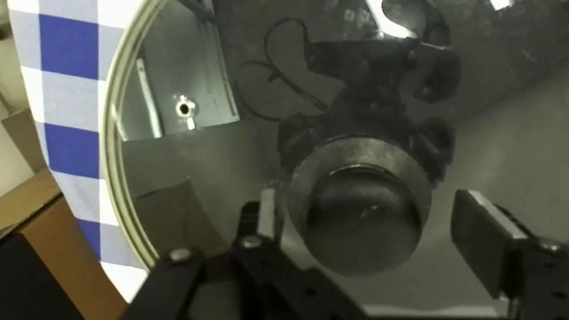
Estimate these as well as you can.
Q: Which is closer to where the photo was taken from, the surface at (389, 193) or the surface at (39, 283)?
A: The surface at (389, 193).
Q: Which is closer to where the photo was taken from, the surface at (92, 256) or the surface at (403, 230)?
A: The surface at (403, 230).
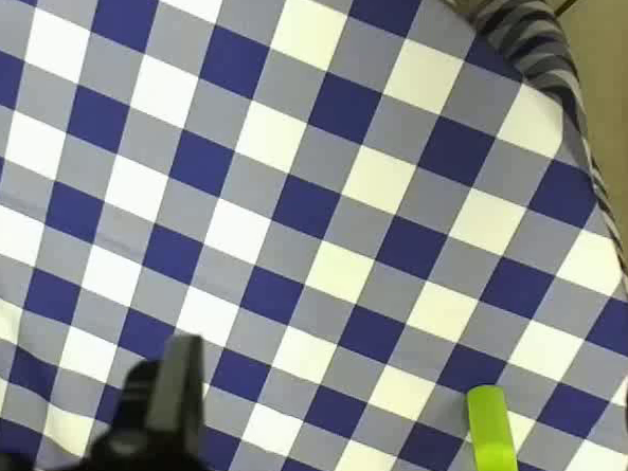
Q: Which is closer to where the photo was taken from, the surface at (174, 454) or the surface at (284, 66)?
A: The surface at (174, 454).
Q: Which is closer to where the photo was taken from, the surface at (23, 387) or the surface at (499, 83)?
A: The surface at (499, 83).
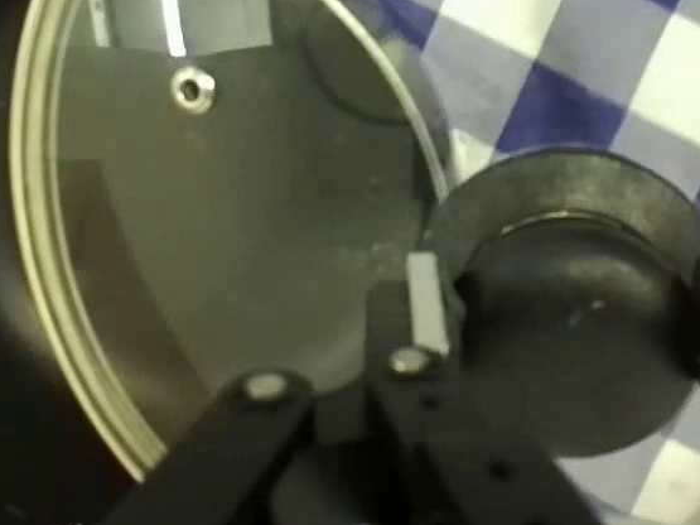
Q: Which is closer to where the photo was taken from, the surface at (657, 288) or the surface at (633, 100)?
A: The surface at (657, 288).
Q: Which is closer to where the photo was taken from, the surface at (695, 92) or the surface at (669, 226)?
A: The surface at (669, 226).
